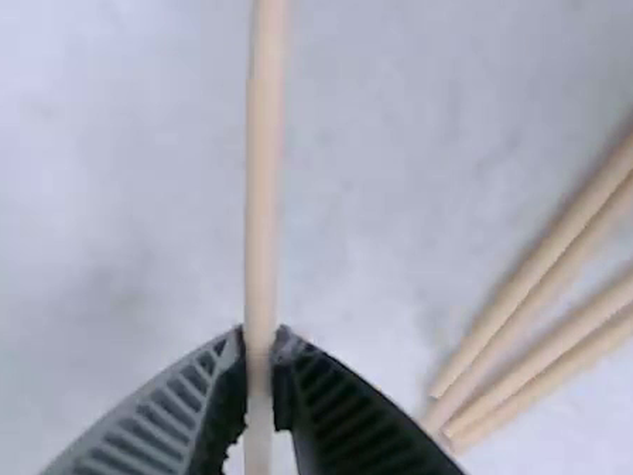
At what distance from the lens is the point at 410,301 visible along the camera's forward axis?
19.5 centimetres

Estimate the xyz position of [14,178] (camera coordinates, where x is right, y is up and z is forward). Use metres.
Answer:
(-0.098, 0.019, 0.204)

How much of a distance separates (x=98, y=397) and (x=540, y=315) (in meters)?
0.147

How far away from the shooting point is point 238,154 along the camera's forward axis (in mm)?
192

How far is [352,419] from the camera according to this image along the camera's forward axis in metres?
0.104

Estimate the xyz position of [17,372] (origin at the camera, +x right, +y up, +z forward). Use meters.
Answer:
(-0.105, -0.047, 0.221)

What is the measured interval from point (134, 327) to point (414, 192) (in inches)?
4.00

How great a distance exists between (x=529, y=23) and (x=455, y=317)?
8.5cm

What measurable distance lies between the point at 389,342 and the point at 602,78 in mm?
96

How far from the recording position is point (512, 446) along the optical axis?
199 mm

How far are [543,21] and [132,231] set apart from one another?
0.443ft

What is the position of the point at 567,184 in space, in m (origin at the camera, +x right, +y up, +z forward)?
(0.070, 0.015, 0.182)

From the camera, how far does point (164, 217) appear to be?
0.658 ft

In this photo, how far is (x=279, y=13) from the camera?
0.592 feet

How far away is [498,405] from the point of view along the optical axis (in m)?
0.197

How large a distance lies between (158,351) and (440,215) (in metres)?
0.102

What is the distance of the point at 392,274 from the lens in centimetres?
19.5

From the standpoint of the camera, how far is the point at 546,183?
0.599 feet
